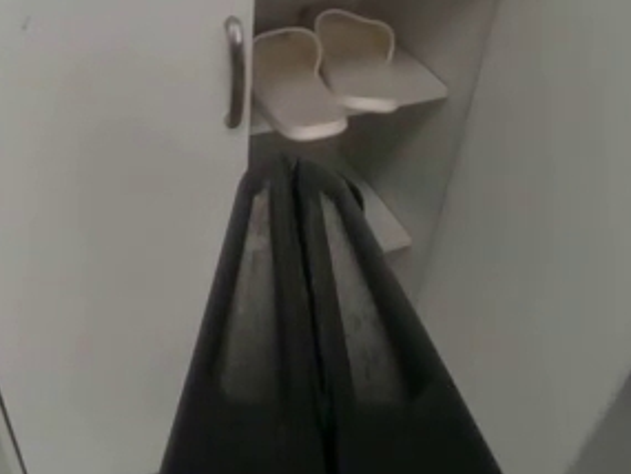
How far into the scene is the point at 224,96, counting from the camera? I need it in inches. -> 20.7 inches
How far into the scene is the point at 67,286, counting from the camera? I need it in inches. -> 22.6 inches
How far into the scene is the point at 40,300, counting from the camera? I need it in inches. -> 22.4 inches
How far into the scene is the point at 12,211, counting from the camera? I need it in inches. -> 19.8 inches
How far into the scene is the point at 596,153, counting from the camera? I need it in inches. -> 23.6 inches
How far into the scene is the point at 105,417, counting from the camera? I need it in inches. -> 28.2 inches
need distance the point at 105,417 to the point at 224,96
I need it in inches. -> 14.6 inches
